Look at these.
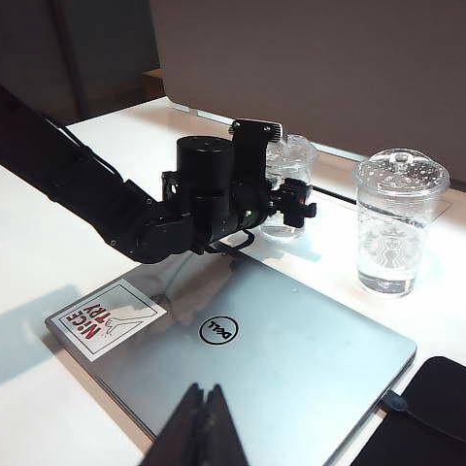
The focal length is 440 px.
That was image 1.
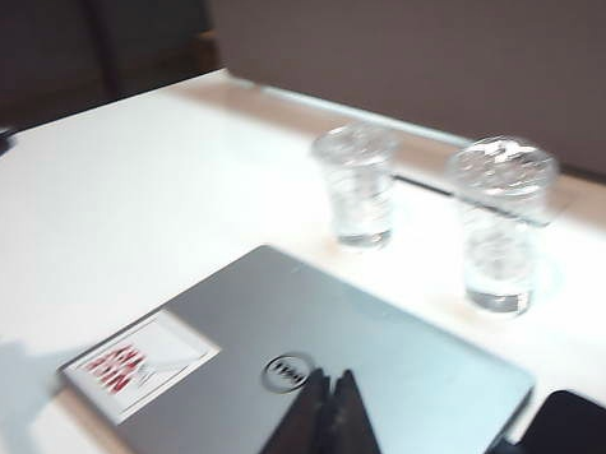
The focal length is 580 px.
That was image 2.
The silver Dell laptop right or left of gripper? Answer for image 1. right
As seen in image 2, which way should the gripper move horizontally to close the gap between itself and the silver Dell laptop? left
